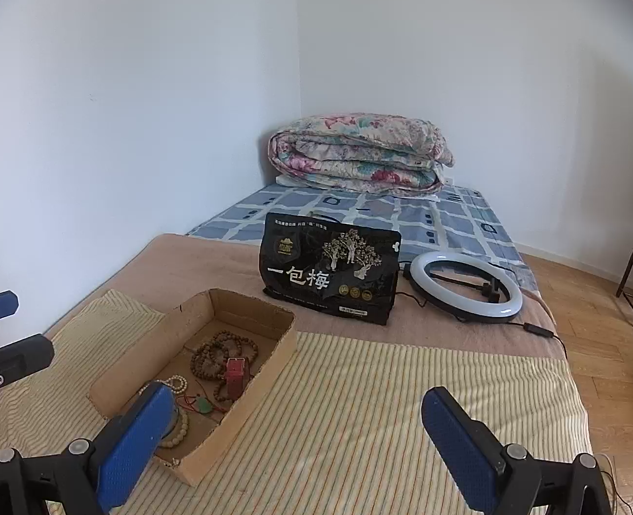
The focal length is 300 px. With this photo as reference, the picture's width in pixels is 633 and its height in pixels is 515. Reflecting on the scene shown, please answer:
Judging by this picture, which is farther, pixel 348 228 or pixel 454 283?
pixel 454 283

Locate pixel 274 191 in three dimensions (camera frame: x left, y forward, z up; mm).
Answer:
(176, 1252, 284)

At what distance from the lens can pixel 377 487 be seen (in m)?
0.24

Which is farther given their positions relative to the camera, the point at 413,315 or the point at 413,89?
the point at 413,89

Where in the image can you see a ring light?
[465, 287]

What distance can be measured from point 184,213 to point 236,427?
0.73 m

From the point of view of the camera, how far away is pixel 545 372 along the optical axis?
0.36 meters

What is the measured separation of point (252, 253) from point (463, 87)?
144.0cm

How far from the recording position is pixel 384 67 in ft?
4.46

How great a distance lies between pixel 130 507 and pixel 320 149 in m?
1.24

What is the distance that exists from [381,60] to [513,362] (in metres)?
1.56

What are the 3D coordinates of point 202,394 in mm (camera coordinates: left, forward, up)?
(147, 340, -174)

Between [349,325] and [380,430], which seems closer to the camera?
[380,430]

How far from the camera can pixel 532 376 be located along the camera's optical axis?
1.160 feet

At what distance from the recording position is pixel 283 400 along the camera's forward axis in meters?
0.34

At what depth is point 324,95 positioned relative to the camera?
152.1 centimetres

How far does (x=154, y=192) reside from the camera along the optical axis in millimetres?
727

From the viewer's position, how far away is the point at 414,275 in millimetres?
565
